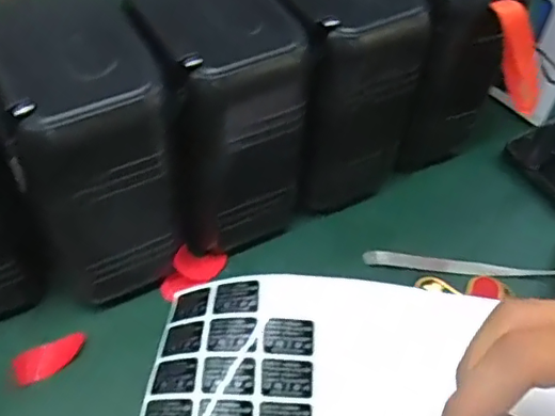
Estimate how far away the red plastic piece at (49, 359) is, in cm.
33.6
